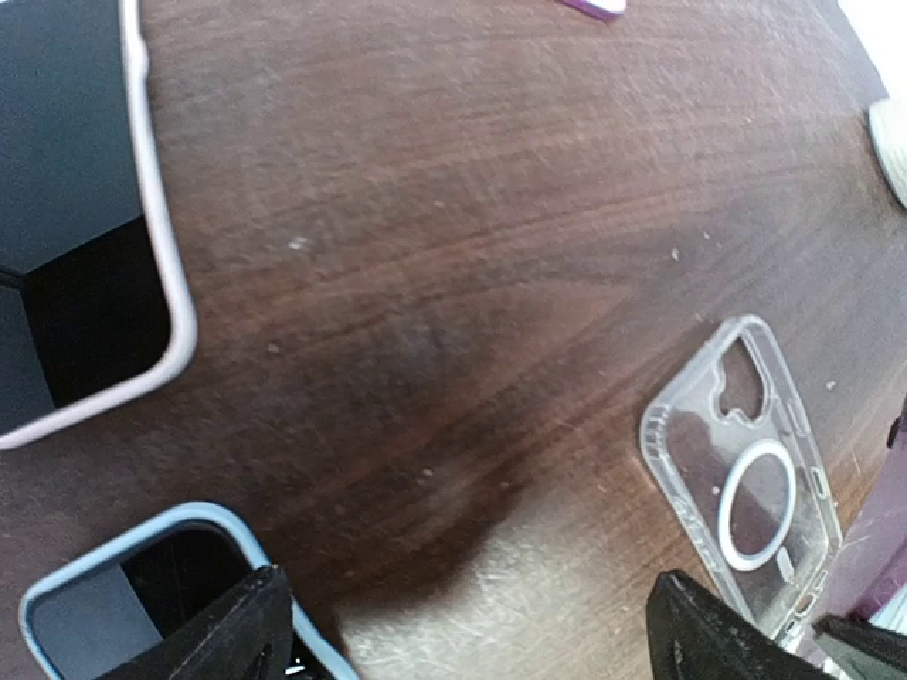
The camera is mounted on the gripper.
finger-to-phone seen at <95, 305> gap (centimeters): 11
